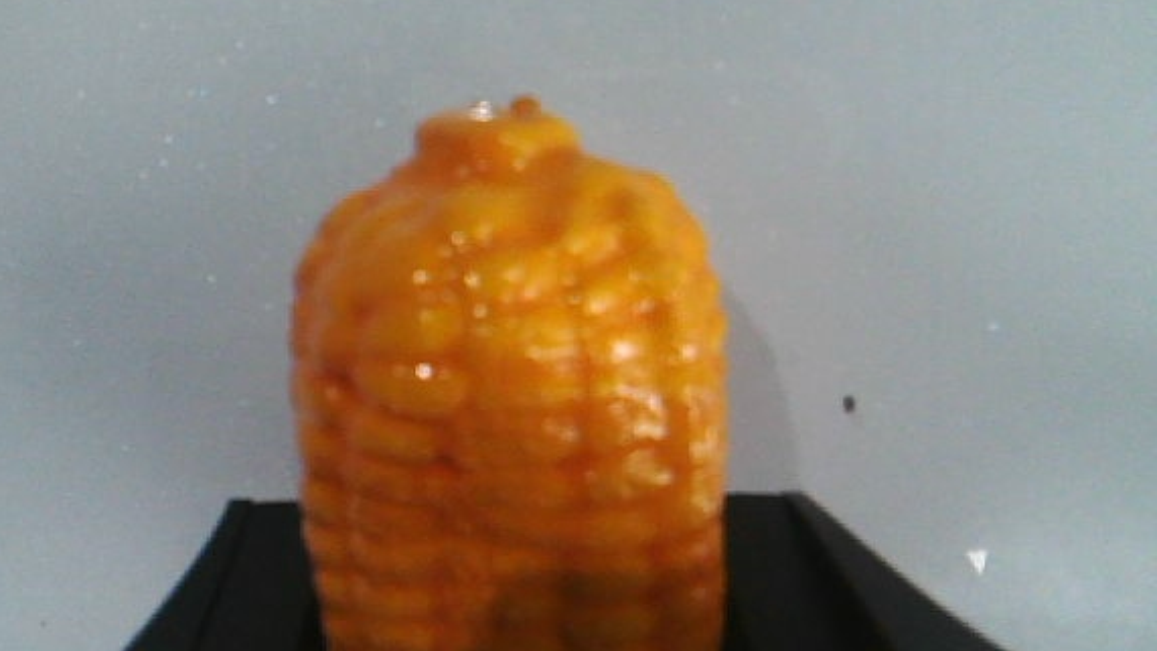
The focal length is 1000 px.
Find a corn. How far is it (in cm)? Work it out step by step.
Location: (505, 333)
Edge pixels: (302, 456), (724, 456)
Size in the image = 724 − 302 = 422 px
Actual size ≈ 3.6 cm
Distance = focal length × actual size / size in the image = 1000 × 3.6 / 422 = 8.5 cm
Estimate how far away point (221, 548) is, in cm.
9.9
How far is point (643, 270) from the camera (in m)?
0.081
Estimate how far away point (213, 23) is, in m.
0.122
